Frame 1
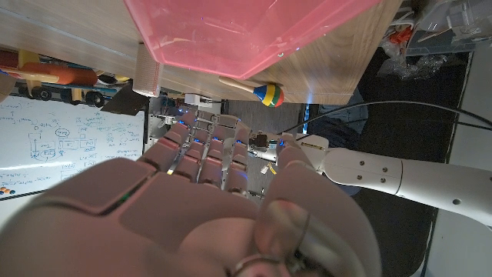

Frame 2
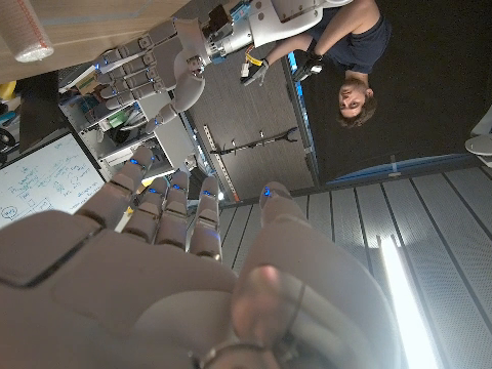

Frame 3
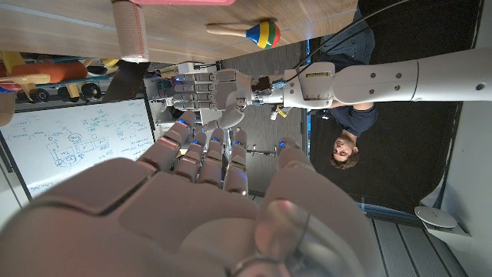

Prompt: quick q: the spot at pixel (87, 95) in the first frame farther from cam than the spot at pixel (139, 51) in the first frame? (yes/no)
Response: Yes.

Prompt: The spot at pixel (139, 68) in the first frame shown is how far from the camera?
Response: 29 cm.

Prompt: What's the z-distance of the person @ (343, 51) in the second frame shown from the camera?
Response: 131 cm.

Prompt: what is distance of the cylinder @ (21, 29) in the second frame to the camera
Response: 22 cm.

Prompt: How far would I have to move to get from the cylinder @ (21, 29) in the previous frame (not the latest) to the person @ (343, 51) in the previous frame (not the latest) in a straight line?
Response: 142 cm.

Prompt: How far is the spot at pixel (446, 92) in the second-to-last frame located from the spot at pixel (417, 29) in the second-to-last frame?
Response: 42 cm.

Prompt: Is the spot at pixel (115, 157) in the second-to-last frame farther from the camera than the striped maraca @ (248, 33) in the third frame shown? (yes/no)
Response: Yes.

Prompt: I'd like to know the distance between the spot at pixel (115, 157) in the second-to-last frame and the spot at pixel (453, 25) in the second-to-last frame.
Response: 249 cm.

